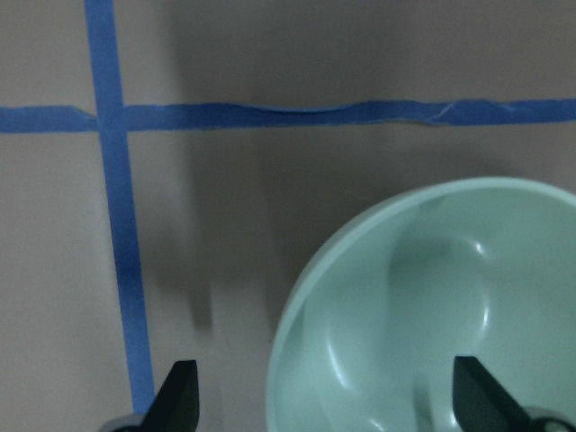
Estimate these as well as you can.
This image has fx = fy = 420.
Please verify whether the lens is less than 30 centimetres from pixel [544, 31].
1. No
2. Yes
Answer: 2
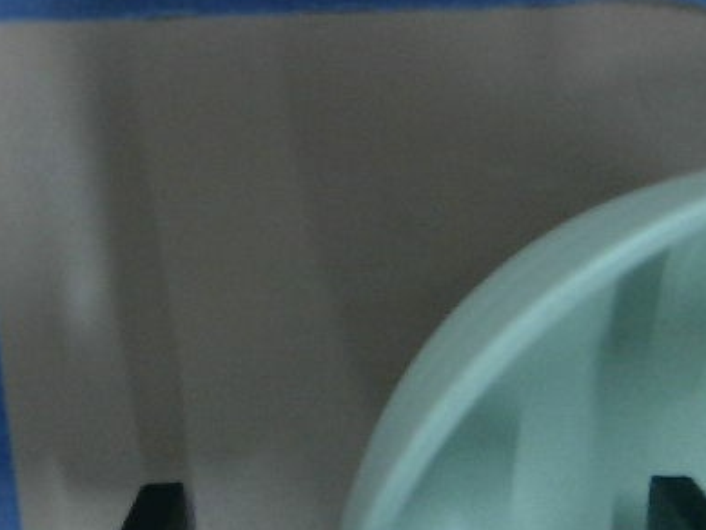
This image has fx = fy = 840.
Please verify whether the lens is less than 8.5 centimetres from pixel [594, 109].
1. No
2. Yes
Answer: 1
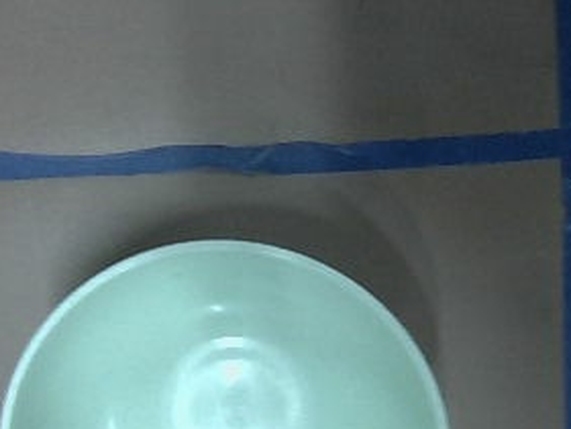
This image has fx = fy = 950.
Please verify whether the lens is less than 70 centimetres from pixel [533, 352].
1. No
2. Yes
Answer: 2
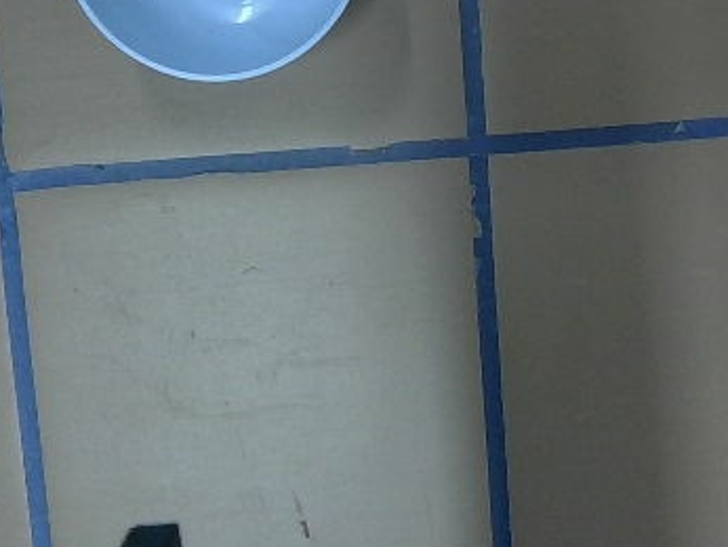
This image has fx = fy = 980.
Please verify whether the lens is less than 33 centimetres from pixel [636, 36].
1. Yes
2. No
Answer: 2
